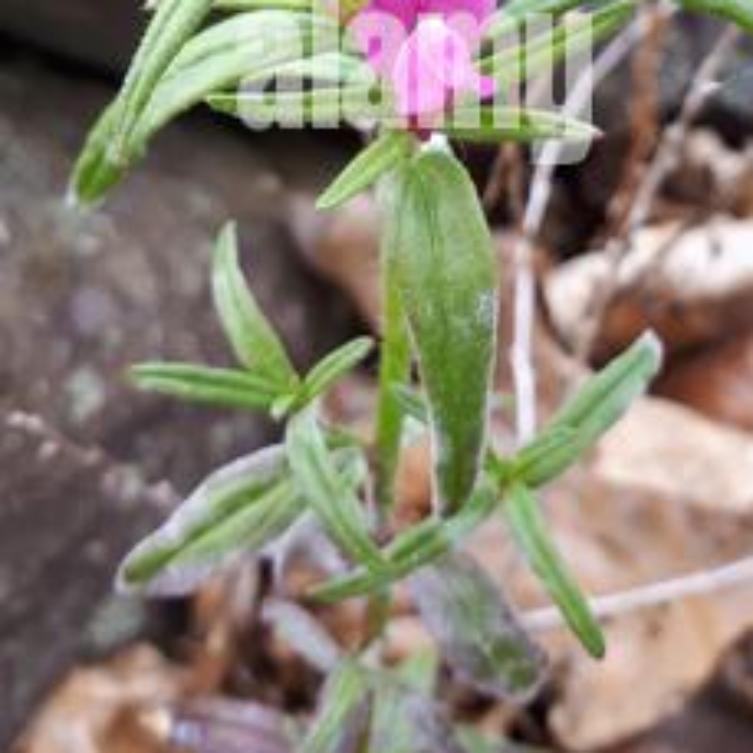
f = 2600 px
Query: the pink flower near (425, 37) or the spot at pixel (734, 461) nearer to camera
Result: the pink flower near (425, 37)
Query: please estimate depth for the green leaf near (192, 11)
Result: 7.8 in
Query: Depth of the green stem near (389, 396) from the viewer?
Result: 9.8 in
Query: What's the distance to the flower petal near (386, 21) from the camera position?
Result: 8.5 in
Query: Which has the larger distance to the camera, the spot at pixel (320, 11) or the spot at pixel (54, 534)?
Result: the spot at pixel (54, 534)
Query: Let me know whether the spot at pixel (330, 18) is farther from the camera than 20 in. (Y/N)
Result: N
